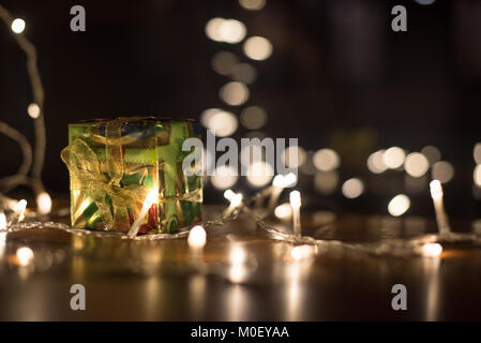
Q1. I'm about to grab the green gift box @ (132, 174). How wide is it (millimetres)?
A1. A gripper closing on the green gift box @ (132, 174) needs an opening of about 60 mm.

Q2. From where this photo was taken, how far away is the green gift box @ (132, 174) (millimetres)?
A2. The distance between the lens and the green gift box @ (132, 174) is 308 mm.

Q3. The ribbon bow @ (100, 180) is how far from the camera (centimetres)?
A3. The distance between the lens and the ribbon bow @ (100, 180) is 31.1 cm.

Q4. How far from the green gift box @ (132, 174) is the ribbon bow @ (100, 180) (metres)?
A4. Between the ribbon bow @ (100, 180) and the green gift box @ (132, 174), the distance is 0.015 m.

